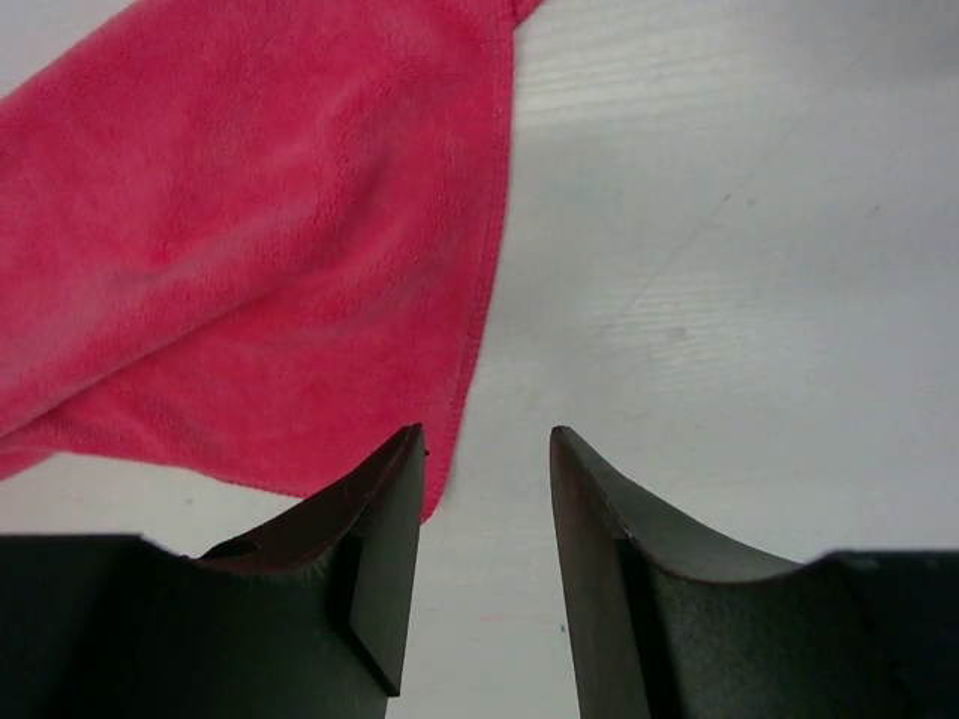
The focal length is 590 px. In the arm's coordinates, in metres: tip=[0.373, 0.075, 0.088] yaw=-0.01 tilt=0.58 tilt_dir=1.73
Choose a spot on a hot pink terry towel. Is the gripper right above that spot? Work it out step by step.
Hot pink terry towel: at (255, 187)
Where the gripper would land: (510, 355)
Offset right in the image ≈ -0.091 m
Offset up in the image ≈ 0.060 m
Image right, in the arm's axes = (cos(yaw), sin(yaw)) = (cos(-0.01), sin(-0.01)) = (1.000, -0.010)
Image up, in the arm's axes = (-sin(yaw), cos(yaw)) = (0.010, 1.000)
Move = offset right × image right + offset up × image up = -0.091 × (1.000, -0.010) + 0.060 × (0.010, 1.000) = (-0.090, 0.061) m
Target = tip + move = (0.373, 0.075) + (-0.090, 0.061) = (0.283, 0.136) m
Distance to move = √((-0.090)² + 0.061²) = 0.109 m
Lined up (within 0.02 m)? 0.109 ≥ 0.02, so no
